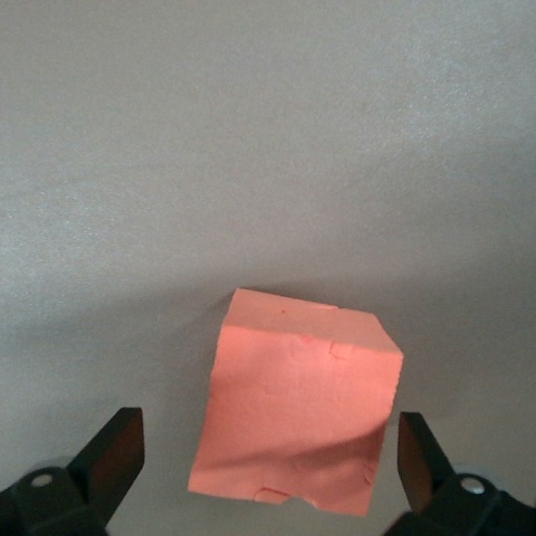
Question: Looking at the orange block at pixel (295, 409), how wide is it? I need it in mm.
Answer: 57 millimetres

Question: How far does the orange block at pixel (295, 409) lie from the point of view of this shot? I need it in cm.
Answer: 13.7 centimetres

